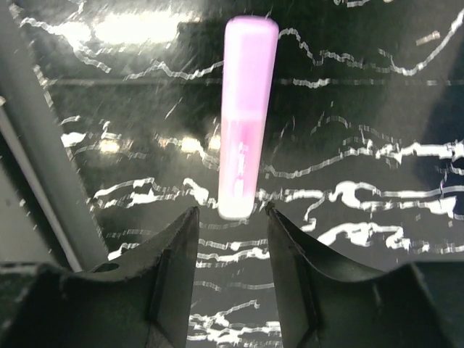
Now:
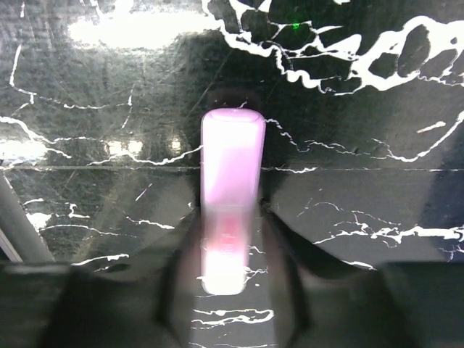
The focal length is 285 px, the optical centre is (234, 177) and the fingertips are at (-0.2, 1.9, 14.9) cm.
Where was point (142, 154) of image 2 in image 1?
[175, 66]
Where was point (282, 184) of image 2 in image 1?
[298, 99]
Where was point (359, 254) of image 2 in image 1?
[365, 176]
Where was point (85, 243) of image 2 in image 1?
[114, 167]
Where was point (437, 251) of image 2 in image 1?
[433, 173]
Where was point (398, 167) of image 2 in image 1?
[399, 79]
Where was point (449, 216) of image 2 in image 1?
[443, 132]
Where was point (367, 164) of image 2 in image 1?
[372, 75]
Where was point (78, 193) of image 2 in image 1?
[113, 109]
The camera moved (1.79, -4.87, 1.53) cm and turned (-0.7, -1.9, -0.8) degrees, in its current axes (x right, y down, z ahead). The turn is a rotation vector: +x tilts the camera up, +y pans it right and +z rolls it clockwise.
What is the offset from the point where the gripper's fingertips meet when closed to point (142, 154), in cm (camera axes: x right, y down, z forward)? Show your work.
In image 1: (175, 66)
Lens distortion: small
Corrected for the turn = (175, 66) rotated by (0.7, 1.9, 0.8) degrees = (186, 62)
Disparity in y = 62 − 154 = -92 px
Pixels from centre = 62 − 177 = -115 px
Depth = (focal length × move down − pixels from centre × move ahead) / disparity = (285 × (-4.87) − (-115) × 1.53) / (-92) = (-1387.95 − (-175.95)) / (-92) = -1212 / (-92) = 13.2 cm
Right of the camera = (x − centre x) × depth / focal length = (142 − 234) × 13.2 / 285 = -4.3 cm
Down from the camera = (y − centre y) × depth / focal length = (154 − 177) × 13.2 / 285 = -1.1 cm
From the fingertips = (right, down, depth) − fingertips = (-4.3, -1.1, 13.2) − (-0.2, 1.9, 14.9) = (-4.1, -3.0, -1.7) cm
Would the fingertips close on that exact spot? no
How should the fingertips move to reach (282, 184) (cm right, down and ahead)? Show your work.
In image 1: (298, 99)
Lens distortion: small
Corrected for the turn = (298, 99) rotated by (0.7, 1.9, 0.8) degrees = (309, 96)
Disparity in y = 96 − 184 = -88 px
Pixels from centre = 96 − 177 = -81 px
Depth = (focal length × move down − pixels from centre × move ahead) / disparity = (285 × (-4.87) − (-81) × 1.53) / (-88) = (-1387.95 − (-123.93)) / (-88) = -1264.02 / (-88) = 14.4 cm
Right of the camera = (x − centre x) × depth / focal length = (282 − 234) × 14.4 / 285 = 2.4 cm
Down from the camera = (y − centre y) × depth / focal length = (184 − 177) × 14.4 / 285 = 0.4 cm
From the fingertips = (right, down, depth) − fingertips = (2.4, 0.4, 14.4) − (-0.2, 1.9, 14.9) = (2.6, -1.5, -0.5) cm
Would the fingertips close on that exact spot? maybe
